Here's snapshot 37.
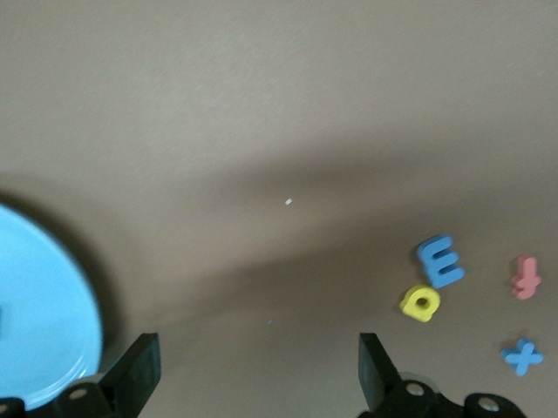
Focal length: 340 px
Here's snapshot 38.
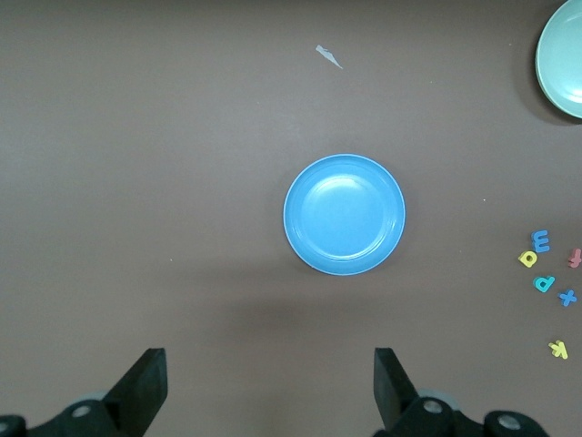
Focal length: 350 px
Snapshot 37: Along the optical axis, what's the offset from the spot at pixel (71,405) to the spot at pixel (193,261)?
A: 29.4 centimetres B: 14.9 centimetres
B: 14.9 centimetres
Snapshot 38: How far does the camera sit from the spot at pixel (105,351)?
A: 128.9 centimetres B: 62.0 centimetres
B: 62.0 centimetres
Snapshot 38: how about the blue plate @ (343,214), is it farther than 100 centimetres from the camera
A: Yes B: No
B: No
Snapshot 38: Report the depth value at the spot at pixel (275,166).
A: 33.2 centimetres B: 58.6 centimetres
B: 58.6 centimetres
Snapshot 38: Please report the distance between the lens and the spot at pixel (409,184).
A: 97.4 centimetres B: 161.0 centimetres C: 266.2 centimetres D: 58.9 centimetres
D: 58.9 centimetres
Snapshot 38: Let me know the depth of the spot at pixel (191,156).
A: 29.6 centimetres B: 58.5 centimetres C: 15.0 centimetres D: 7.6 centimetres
B: 58.5 centimetres
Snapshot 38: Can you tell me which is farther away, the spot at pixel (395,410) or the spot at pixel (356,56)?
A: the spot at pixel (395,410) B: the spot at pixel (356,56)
B: the spot at pixel (356,56)
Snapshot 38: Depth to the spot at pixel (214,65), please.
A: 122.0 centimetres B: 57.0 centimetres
B: 57.0 centimetres
